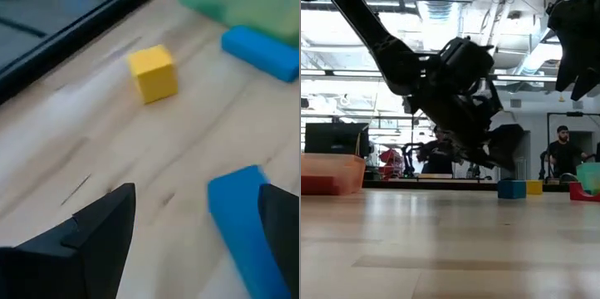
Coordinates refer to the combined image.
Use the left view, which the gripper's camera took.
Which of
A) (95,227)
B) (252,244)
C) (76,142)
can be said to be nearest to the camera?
(95,227)

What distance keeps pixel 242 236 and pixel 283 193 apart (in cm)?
3.7

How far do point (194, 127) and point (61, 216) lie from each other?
10.9 centimetres

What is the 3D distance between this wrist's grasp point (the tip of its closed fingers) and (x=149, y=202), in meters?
0.065

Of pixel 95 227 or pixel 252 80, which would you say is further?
pixel 252 80

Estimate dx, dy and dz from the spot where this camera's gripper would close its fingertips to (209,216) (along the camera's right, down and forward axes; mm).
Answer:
(15, 19, 47)

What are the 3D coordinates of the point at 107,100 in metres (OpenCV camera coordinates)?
(-0.035, -0.042, 0.234)

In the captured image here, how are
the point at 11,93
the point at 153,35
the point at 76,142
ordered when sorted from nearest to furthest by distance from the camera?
the point at 76,142 → the point at 11,93 → the point at 153,35

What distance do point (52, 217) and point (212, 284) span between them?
0.341 ft

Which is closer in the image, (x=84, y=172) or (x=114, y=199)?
(x=114, y=199)

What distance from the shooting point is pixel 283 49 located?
213 mm

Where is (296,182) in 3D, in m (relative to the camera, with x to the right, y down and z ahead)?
(0.091, 0.020, 0.158)

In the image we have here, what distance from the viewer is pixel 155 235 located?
15.4 cm

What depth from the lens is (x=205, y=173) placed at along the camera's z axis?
0.569ft

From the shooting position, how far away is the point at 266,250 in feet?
0.370

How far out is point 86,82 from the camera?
0.254m

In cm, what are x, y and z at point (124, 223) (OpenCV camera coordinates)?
(-0.8, 2.5, 9.0)

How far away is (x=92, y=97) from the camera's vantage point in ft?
0.784

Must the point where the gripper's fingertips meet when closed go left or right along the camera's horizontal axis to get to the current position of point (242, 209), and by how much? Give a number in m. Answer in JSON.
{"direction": "right", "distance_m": 0.025}

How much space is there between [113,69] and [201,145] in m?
0.124

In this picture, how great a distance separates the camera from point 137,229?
158 mm

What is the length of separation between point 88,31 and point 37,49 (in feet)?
0.192

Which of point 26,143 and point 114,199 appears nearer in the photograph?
point 114,199

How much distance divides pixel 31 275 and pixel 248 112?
0.617ft

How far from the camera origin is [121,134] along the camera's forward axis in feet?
0.679

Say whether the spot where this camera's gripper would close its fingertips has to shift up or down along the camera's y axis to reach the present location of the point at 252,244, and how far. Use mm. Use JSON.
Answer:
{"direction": "down", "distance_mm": 22}

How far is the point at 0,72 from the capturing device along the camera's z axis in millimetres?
252
